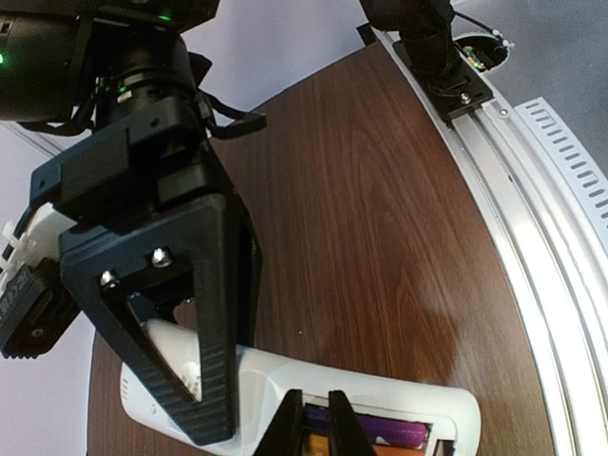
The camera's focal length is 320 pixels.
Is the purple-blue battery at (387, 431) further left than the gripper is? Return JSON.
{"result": false}
